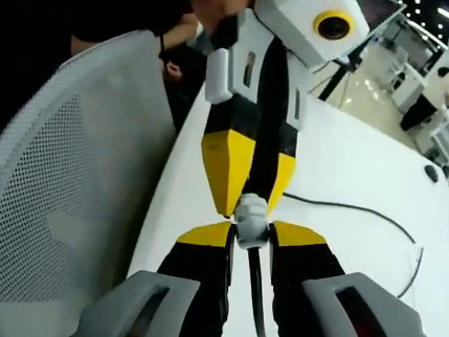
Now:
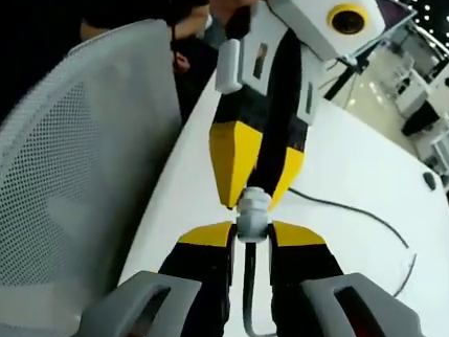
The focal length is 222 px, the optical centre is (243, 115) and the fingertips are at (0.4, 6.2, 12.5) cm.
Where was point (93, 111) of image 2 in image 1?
[87, 123]
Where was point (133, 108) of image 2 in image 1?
[126, 119]
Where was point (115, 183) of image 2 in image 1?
[113, 196]
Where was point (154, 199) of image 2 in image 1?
[152, 210]
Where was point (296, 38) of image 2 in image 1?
[283, 45]
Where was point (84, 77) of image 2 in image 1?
[76, 91]
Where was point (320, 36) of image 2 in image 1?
[306, 42]
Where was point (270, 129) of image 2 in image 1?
[262, 136]
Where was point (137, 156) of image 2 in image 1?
[133, 168]
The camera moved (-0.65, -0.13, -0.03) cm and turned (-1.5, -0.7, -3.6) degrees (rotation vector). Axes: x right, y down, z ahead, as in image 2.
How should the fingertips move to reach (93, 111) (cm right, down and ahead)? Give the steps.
In image 1: (87, 123)
Lens distortion: too large to triangulate
Depth ≈ 21.1 cm
Right of the camera ≈ -17.0 cm
Down from the camera ≈ -0.5 cm
Offset = (right, down, depth) − fingertips = (-17.0, -0.5, 21.1) − (0.4, 6.2, 12.5) = (-17.4, -6.7, 8.6) cm
If I closed now, would that point be between the fingertips? no
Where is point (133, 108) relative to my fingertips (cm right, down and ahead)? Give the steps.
In image 1: (126, 119)
Lens distortion: too large to triangulate
Depth ≈ 27.2 cm
Right of the camera ≈ -14.8 cm
Down from the camera ≈ -1.0 cm
Offset = (right, down, depth) − fingertips = (-14.8, -1.0, 27.2) − (0.4, 6.2, 12.5) = (-15.2, -7.2, 14.7) cm
If I closed now, would that point be between the fingertips? no
